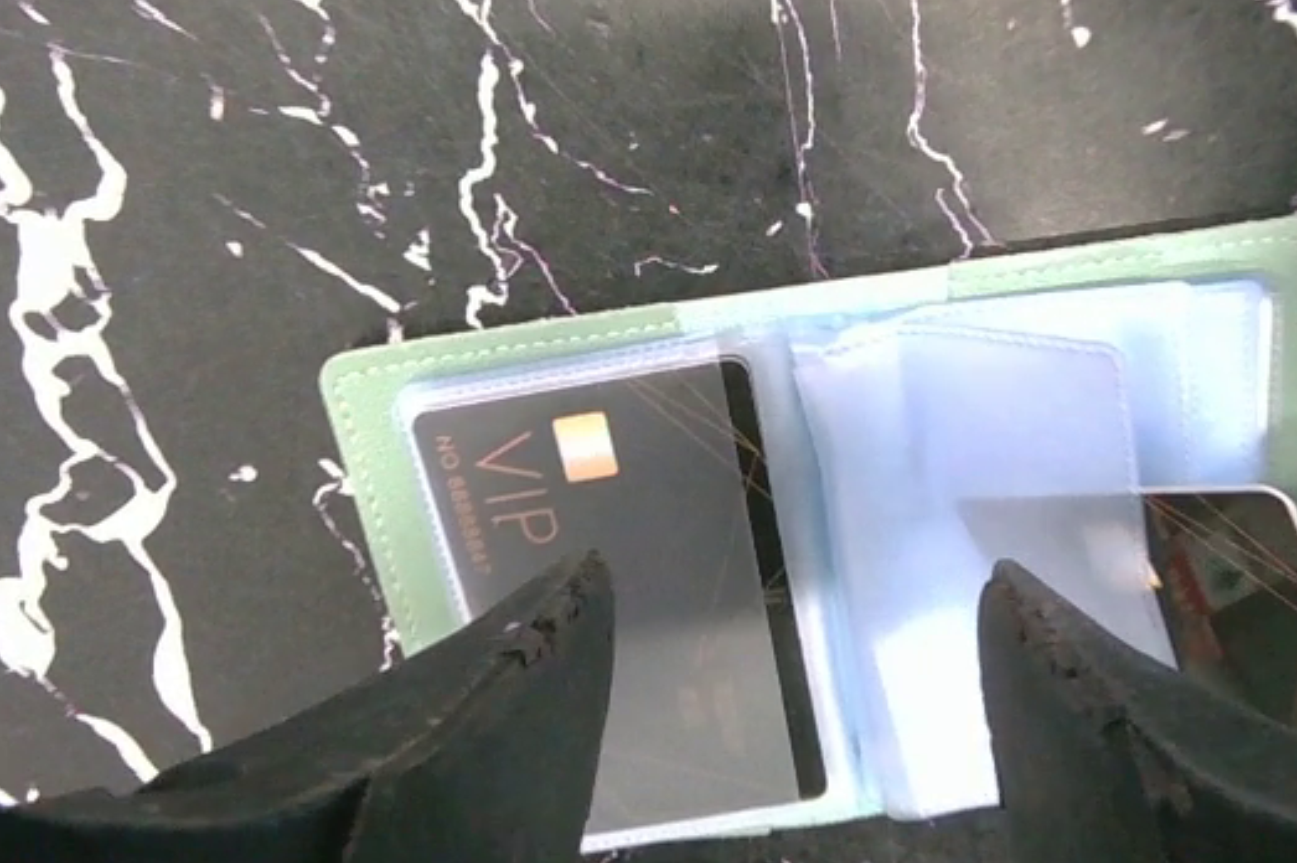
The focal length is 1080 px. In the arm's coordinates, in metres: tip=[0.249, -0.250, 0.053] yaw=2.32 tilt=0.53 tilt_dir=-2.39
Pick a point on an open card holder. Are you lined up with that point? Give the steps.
Open card holder: at (970, 464)
Spot straight below the gripper: (794, 495)
Gap right in the picture: about 0.029 m
Gap up in the picture: about 0.005 m
Picture right, in the arm's axes = (cos(yaw), sin(yaw)) = (cos(2.32), sin(2.32)) = (-0.681, 0.732)
Picture up, in the arm's axes = (-sin(yaw), cos(yaw)) = (-0.732, -0.681)
Move = gap right * picture right + gap up * picture up = 0.029 * (-0.681, 0.732) + 0.005 * (-0.732, -0.681) = (-0.023, 0.018) m
Target = tip + move = (0.249, -0.250) + (-0.023, 0.018) = (0.226, -0.232) m
Distance to move = sqrt((-0.023)^2 + 0.018^2) = 0.029 m
Lined up (within 0.02 m)? 0.029 >= 0.02, so no
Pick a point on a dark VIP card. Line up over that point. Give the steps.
Dark VIP card: at (680, 566)
Spot straight below the gripper: (794, 495)
Gap right in the picture: about -0.019 m
Gap up in the picture: about -0.013 m
Picture right, in the arm's axes = (cos(yaw), sin(yaw)) = (cos(2.32), sin(2.32)) = (-0.681, 0.732)
Picture up, in the arm's axes = (-sin(yaw), cos(yaw)) = (-0.732, -0.681)
Move = gap right * picture right + gap up * picture up = -0.019 * (-0.681, 0.732) + (-0.013) * (-0.732, -0.681) = (0.022, -0.005) m
Target = tip + move = (0.249, -0.250) + (0.022, -0.005) = (0.271, -0.255) m
Distance to move = sqrt(0.022^2 + (-0.005)^2) = 0.023 m
Already lined up (within 0.02 m)? 0.023 >= 0.02, so no
